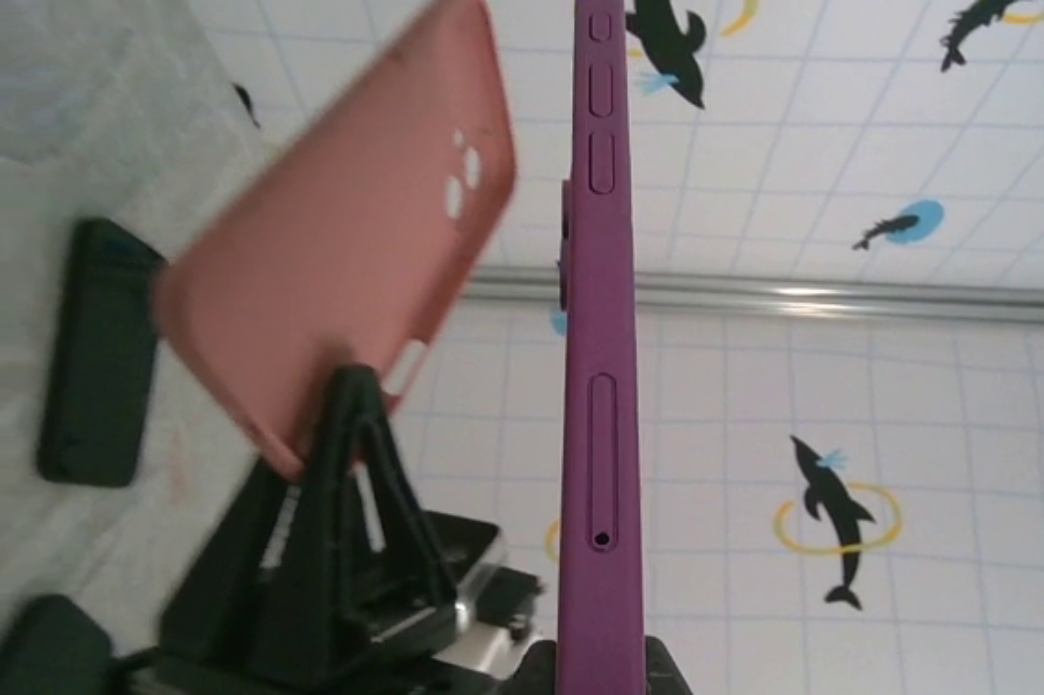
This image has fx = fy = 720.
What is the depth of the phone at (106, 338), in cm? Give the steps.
Actual size ≈ 14.7 cm
Edges: (84, 482), (123, 230)
Apparent size = √((123 - 84)² + (482 - 230)²) = 255 px
Depth = focal length × actual size / apparent size = 720 × 14.7 / 255 = 41.5 cm
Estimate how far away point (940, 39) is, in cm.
52.2
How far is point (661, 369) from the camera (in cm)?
81.2
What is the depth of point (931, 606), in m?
0.729
